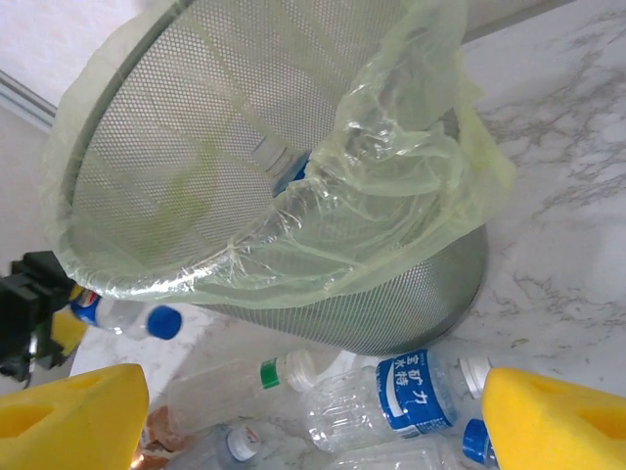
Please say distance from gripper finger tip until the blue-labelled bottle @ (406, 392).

235 mm

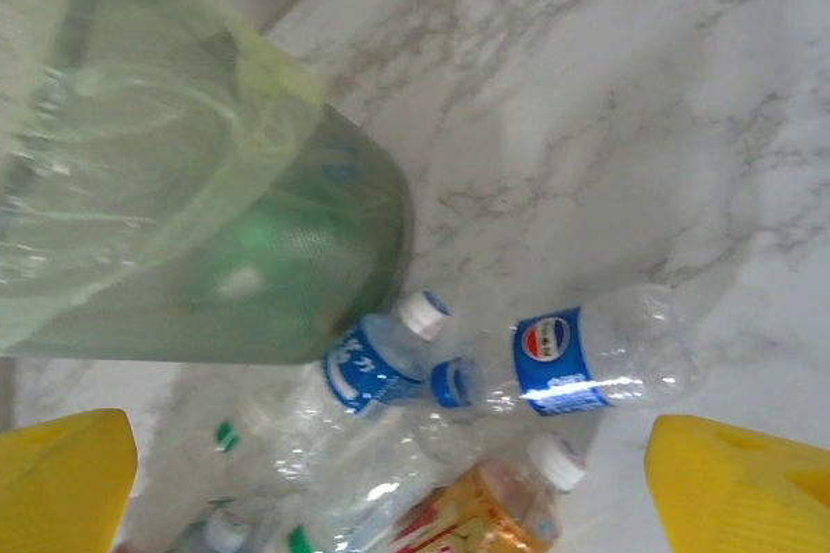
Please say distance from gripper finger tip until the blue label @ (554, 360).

216 mm

